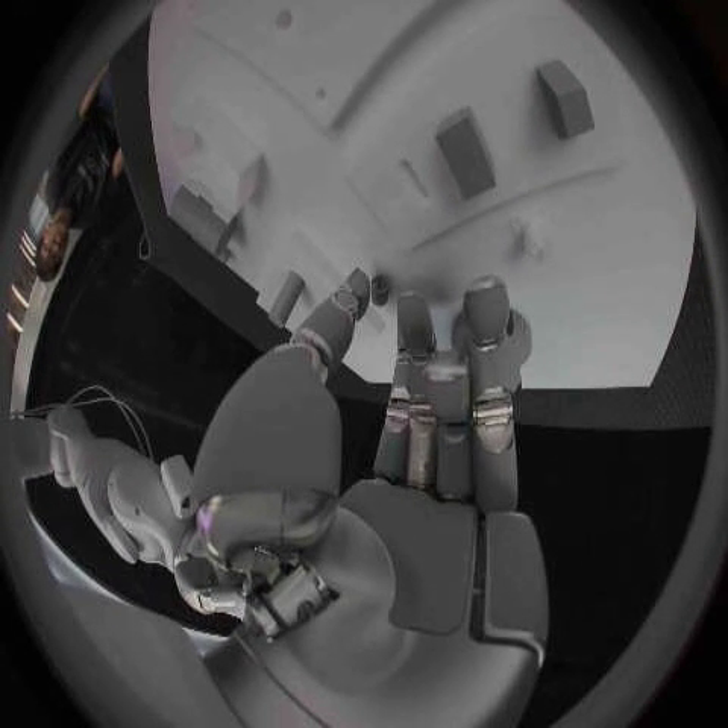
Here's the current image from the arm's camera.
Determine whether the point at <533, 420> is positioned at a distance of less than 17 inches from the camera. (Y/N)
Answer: Y.
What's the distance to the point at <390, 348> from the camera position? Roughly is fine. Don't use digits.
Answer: Nine inches.
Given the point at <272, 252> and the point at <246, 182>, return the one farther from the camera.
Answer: The point at <272, 252>.
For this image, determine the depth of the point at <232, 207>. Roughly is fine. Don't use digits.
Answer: Four inches.
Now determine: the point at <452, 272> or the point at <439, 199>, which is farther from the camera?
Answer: The point at <452, 272>.
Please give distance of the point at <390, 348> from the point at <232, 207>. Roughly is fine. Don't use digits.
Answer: Seven inches.
